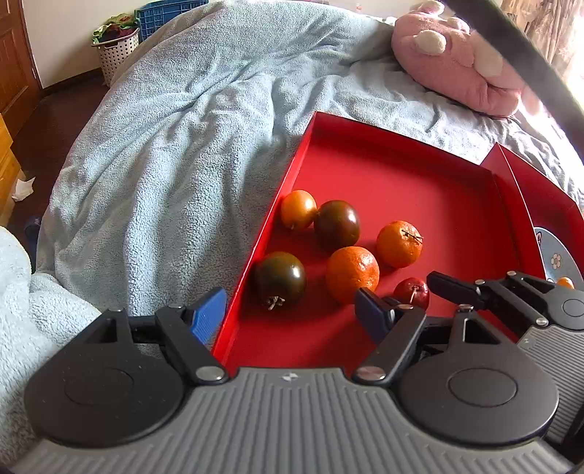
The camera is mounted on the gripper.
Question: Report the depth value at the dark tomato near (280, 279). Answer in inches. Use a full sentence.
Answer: Judging by eye, the dark tomato near (280, 279) is 6.9 inches from the camera.

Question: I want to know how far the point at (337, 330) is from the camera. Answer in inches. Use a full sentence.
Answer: From the viewpoint of this photo, the point at (337, 330) is 7.6 inches away.

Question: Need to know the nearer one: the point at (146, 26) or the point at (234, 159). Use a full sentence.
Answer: Between the point at (146, 26) and the point at (234, 159), the one more in the foreground is the point at (234, 159).

